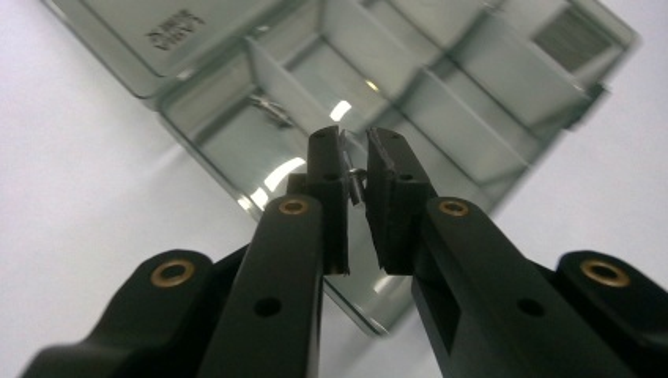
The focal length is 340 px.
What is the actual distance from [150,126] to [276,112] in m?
0.07

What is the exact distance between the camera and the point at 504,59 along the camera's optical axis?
181 mm

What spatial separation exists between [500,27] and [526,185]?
0.283 ft

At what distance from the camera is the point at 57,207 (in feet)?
0.53

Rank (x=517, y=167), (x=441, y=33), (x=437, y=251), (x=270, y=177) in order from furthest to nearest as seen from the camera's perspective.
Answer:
(x=441, y=33), (x=270, y=177), (x=517, y=167), (x=437, y=251)

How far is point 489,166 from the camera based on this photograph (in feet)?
0.56

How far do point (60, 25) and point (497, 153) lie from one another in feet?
0.77

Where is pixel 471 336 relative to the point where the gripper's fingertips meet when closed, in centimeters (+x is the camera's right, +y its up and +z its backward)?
(1.9, -3.0, 4.9)

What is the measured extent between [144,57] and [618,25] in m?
0.24

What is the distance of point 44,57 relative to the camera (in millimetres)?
177

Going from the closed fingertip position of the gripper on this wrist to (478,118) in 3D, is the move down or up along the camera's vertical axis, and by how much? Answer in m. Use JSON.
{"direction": "up", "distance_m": 0.028}

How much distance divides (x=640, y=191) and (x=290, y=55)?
8.69 inches

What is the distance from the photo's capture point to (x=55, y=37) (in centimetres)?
18.0

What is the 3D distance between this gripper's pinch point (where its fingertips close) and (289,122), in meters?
0.09

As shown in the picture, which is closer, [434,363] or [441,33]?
[434,363]

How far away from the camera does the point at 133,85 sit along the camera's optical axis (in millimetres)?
159

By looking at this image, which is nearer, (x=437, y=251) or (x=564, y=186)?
(x=437, y=251)

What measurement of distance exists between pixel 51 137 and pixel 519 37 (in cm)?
23.8

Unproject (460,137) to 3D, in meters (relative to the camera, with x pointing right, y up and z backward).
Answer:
(0.064, 0.026, -0.173)

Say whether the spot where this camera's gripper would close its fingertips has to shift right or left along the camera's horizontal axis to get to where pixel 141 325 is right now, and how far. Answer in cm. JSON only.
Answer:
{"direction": "left", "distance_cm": 3.4}

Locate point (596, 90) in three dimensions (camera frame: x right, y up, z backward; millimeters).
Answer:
(128, 48, -165)

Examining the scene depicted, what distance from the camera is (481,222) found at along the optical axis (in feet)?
0.24

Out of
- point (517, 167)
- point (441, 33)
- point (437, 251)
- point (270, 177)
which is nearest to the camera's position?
point (437, 251)

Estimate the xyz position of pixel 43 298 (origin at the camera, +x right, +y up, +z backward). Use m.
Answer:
(-0.132, -0.050, -0.154)

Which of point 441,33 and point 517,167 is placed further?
point 441,33

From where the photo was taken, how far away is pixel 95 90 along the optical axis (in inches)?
6.96

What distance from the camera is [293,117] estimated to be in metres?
0.18
